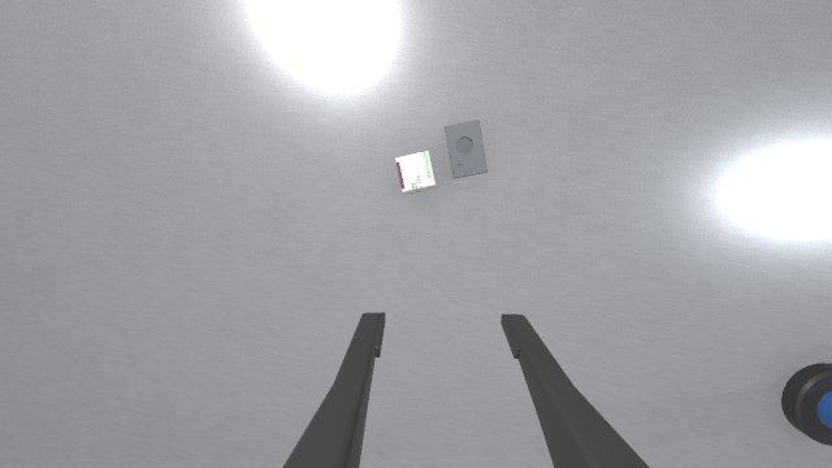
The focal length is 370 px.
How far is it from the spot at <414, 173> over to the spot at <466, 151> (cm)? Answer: 10.0
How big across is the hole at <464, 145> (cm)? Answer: 2.0
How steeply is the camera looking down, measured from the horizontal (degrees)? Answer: 83
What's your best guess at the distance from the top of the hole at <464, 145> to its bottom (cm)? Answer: 0.7
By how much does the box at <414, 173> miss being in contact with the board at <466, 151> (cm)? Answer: 2.1
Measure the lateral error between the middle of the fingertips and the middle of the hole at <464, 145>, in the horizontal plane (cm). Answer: 11.3
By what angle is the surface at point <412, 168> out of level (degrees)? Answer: 0
